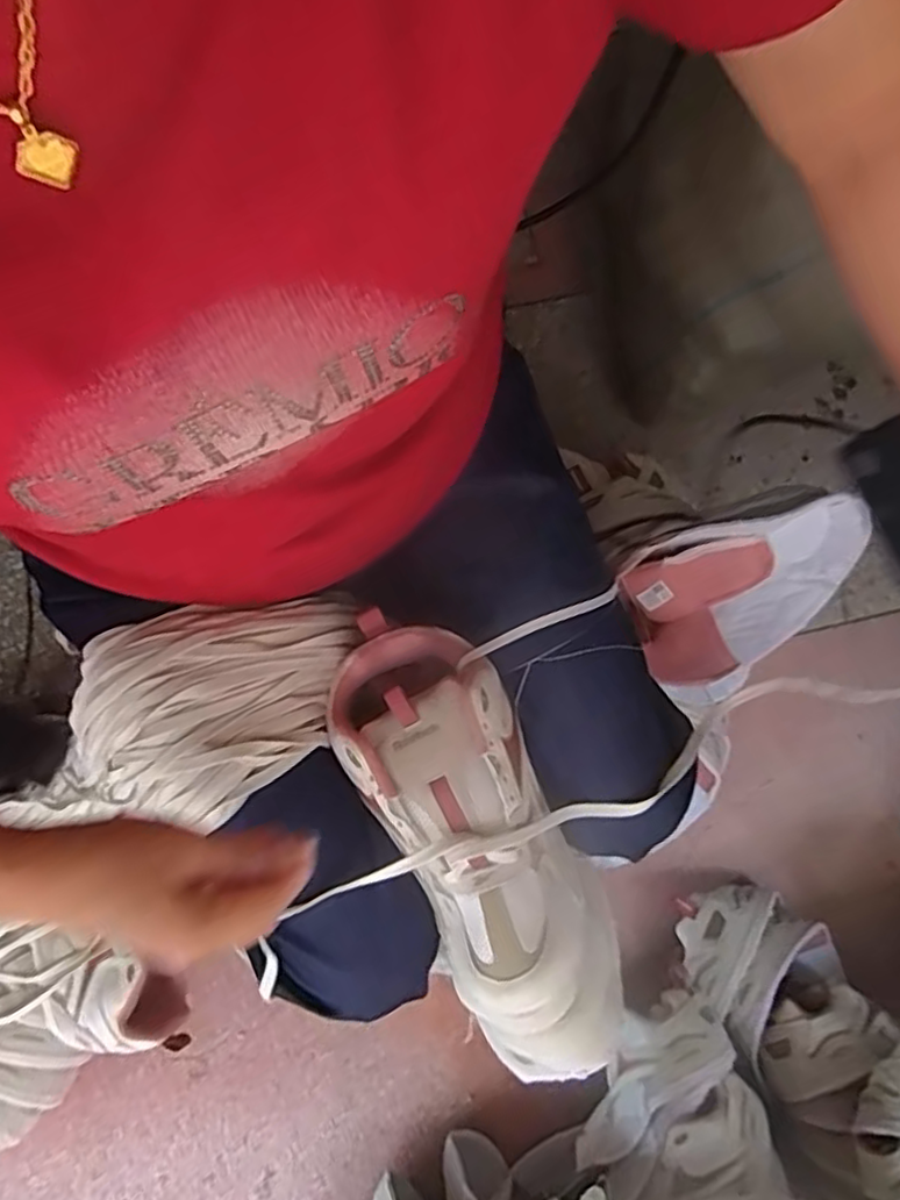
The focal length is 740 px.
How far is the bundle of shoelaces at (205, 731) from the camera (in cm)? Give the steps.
Opposite edges: (57, 803), (349, 606)
Actual size ≈ 20.8 cm
Size in the image = sqrt((349 - 57)^2 + (803 - 606)^2) = 352 px
Depth = focal length * actual size / size in the image = 740 * 20.8 / 352 = 43.7 cm
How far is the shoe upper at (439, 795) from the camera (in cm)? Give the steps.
Opposite edges: (367, 615), (594, 1074)
Actual size ≈ 30.9 cm
Size in the image = sqrt((594 - 367)^2 + (1074 - 615)^2) = 512 px
Depth = focal length * actual size / size in the image = 740 * 30.9 / 512 = 44.7 cm
